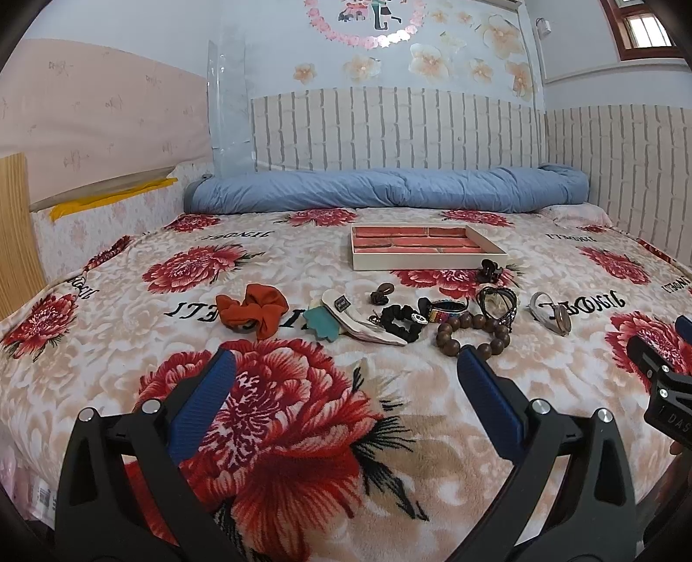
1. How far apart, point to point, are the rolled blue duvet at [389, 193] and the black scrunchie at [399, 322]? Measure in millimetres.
801
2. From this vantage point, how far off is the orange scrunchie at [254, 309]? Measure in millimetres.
328
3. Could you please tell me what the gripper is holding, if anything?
Nothing, it is empty.
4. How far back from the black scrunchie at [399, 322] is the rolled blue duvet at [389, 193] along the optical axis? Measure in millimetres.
680
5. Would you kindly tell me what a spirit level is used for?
A spirit level is used to check whether a surface is perfectly horizontal or vertical.
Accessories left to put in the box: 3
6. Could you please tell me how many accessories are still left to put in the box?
There are 3 accessories left to put in the box.
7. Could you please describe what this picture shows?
A gripper with two dark fingers faces a bed with a red floral cover, on which hair accessories, bracelets, a watch and a shallow divided box are laid out, with a rolled blue bedding item behind them.
